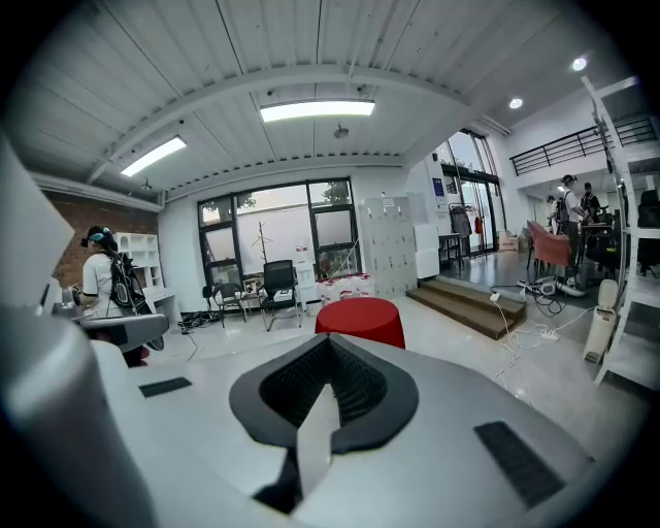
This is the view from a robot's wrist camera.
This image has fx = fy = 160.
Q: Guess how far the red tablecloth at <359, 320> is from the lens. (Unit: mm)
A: approximately 803mm
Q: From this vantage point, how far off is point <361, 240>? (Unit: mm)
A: approximately 3099mm
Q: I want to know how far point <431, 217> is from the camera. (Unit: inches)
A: approximately 123.0in
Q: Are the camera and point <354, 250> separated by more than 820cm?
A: no
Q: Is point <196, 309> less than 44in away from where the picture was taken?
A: no
